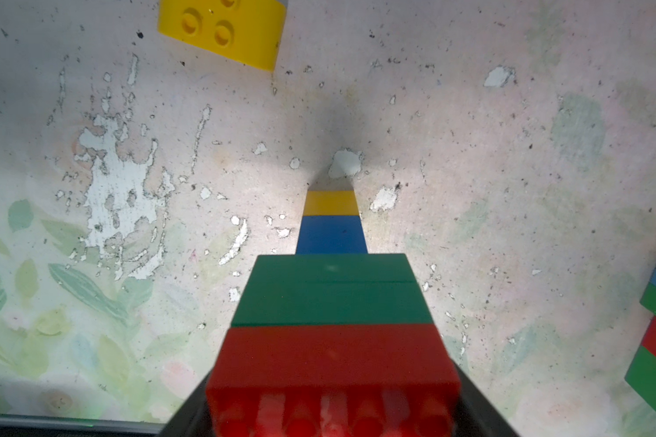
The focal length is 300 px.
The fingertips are 11.2 cm off the work surface.
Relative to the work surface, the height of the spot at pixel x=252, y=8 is 1.8 cm.
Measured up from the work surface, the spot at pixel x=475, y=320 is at 0.0 cm.
